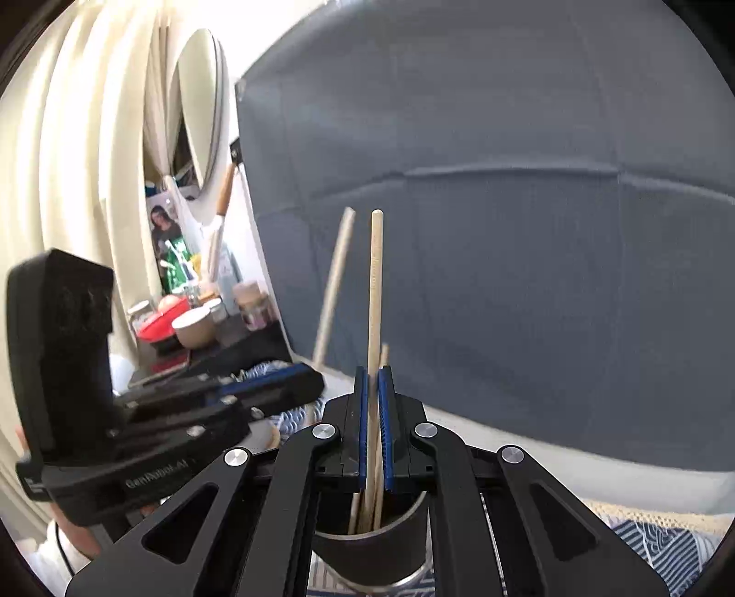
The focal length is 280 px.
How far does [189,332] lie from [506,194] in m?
0.59

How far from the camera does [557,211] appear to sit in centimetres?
17.9

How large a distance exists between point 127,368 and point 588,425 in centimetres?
114.1

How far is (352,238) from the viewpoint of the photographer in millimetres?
348

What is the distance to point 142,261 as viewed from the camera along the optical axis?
82.2 cm

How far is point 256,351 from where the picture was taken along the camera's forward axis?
0.57 m

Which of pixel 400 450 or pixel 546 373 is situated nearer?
pixel 400 450

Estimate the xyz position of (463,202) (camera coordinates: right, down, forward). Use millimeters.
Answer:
(88, -93, 234)

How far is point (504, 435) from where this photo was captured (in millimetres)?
303

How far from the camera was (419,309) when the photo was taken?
0.32m

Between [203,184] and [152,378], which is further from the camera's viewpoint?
[203,184]

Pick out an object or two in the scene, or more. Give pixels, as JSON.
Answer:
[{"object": "cup", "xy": [372, 551]}]

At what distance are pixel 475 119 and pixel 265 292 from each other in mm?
528

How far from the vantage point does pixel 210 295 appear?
2.305 feet

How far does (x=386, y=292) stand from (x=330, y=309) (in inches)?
4.64

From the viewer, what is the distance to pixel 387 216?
0.978 ft

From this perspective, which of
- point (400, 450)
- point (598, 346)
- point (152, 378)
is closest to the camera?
point (400, 450)

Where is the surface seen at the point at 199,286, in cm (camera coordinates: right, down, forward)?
(-49.3, -5.7, 73.5)
